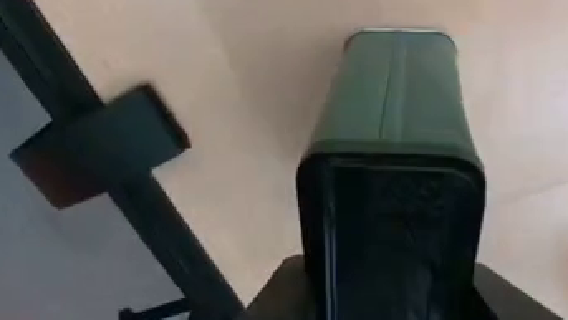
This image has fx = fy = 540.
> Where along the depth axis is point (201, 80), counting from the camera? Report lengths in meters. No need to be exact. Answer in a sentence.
Point (201, 80) appears at a camera distance of 0.17 metres.
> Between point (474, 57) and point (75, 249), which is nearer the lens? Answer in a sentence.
Of point (75, 249) and point (474, 57), nearest the camera position is point (474, 57).
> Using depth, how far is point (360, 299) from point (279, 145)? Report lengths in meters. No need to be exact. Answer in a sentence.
A straight line from point (360, 299) to point (279, 145) would be 0.09 metres long.
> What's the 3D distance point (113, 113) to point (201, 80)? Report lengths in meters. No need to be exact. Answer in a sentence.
The straight-line distance between point (113, 113) and point (201, 80) is 0.03 metres.
